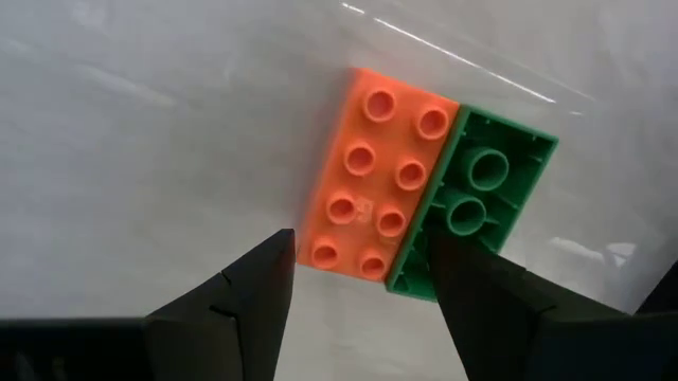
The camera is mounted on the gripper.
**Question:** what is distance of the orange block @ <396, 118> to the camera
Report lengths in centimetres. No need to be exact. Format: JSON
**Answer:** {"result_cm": 9}

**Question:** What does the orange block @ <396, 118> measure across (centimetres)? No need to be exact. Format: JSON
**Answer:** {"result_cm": 3}

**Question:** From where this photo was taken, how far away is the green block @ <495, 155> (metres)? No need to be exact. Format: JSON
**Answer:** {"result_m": 0.09}

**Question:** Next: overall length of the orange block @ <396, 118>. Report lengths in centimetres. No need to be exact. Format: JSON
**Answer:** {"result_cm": 6}

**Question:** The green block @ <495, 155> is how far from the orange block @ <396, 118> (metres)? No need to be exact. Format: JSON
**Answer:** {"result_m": 0.03}

